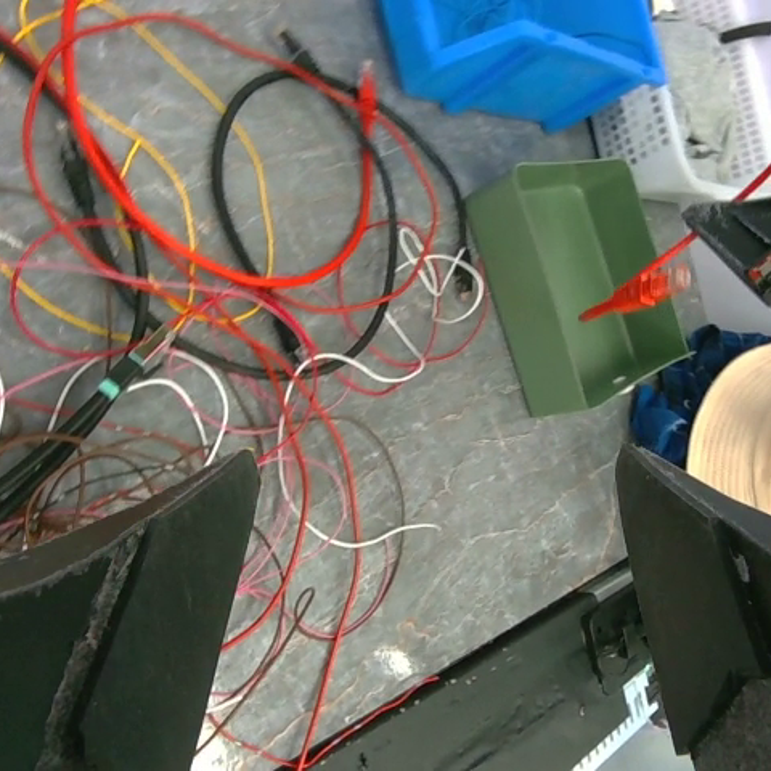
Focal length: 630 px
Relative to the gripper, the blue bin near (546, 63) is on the right.
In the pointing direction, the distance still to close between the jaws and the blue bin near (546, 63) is 41.5 cm.
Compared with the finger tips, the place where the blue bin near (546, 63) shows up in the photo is higher.
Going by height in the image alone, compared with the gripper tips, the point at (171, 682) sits lower.
